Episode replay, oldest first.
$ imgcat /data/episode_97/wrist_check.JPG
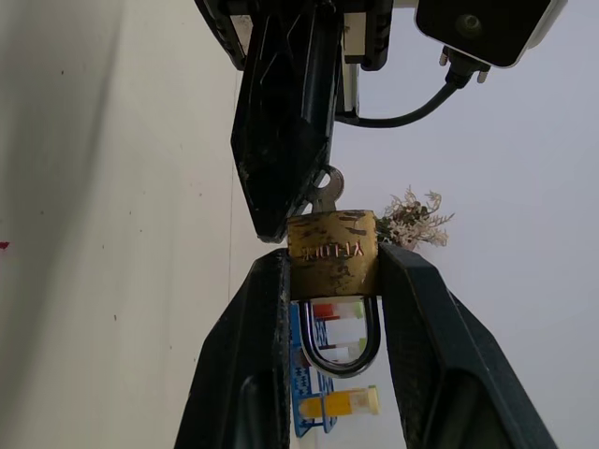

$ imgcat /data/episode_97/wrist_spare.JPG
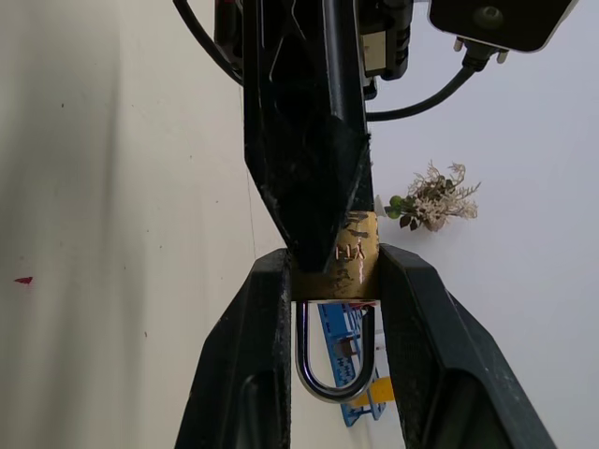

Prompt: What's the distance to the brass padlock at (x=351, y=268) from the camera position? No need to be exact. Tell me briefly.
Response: I'd estimate 9 centimetres.

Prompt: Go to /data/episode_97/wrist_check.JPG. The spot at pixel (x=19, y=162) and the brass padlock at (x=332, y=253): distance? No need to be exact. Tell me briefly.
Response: approx 15 centimetres

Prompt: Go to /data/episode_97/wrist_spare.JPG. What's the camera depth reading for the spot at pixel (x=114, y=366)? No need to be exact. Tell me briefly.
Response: It's 17 centimetres away.

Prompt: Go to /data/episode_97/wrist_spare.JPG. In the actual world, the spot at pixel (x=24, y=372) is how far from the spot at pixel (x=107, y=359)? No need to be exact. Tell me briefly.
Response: I'd say 4 centimetres.

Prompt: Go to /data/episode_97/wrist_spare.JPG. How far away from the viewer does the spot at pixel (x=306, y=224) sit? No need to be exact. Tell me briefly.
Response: Somewhere near 8 centimetres.

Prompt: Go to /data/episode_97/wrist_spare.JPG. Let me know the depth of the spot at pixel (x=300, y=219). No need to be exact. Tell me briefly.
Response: It's roughly 8 centimetres from the lens.

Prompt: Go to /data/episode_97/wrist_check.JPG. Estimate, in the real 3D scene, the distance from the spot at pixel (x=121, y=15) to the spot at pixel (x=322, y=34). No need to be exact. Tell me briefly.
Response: That's roughly 21 centimetres.

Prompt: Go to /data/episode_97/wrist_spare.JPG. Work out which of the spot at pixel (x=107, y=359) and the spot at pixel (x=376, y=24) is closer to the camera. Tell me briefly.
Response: I'd say the spot at pixel (x=376, y=24).

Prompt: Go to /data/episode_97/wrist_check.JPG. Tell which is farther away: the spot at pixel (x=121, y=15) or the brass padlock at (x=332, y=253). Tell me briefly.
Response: Looks like the spot at pixel (x=121, y=15).

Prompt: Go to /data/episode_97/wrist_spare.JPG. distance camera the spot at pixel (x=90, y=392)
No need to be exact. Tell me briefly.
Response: Somewhere near 15 centimetres.

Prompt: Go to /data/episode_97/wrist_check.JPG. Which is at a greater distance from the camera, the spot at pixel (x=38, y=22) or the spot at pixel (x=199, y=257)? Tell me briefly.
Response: That would be the spot at pixel (x=199, y=257).

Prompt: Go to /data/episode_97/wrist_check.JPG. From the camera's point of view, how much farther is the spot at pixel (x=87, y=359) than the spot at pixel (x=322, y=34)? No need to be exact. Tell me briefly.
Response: The spot at pixel (x=87, y=359) is farther by 7 centimetres.

